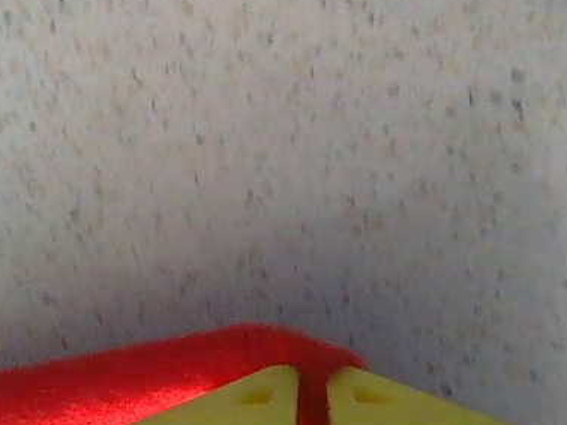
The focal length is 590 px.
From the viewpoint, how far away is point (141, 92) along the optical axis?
0.22m

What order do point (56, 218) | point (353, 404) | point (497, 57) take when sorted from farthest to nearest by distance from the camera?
point (56, 218) → point (497, 57) → point (353, 404)

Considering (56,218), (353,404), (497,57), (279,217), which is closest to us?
(353,404)

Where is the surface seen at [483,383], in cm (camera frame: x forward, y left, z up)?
(19.4, -6.6, -5.6)

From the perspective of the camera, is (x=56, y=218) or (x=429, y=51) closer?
(x=429, y=51)

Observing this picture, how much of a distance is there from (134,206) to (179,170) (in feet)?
0.08

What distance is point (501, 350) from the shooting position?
0.624 feet

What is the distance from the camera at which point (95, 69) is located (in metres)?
0.22

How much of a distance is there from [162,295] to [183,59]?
8.9 cm

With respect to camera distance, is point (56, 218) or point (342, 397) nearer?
point (342, 397)

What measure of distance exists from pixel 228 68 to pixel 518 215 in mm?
109

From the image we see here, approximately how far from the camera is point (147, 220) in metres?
0.23

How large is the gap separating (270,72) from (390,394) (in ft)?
0.47

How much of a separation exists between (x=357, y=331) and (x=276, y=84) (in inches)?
3.52

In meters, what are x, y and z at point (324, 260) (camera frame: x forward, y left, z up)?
(0.205, -0.014, -0.016)

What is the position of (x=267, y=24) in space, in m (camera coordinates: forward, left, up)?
(0.199, 0.005, 0.065)

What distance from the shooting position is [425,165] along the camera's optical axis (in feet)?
0.62

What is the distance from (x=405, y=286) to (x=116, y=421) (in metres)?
0.11

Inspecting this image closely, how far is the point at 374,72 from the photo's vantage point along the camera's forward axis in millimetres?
190

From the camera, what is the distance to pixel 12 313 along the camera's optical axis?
0.828ft

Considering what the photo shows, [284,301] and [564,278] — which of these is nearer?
[564,278]

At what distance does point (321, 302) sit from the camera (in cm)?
20.8

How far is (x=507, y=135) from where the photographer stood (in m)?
0.18
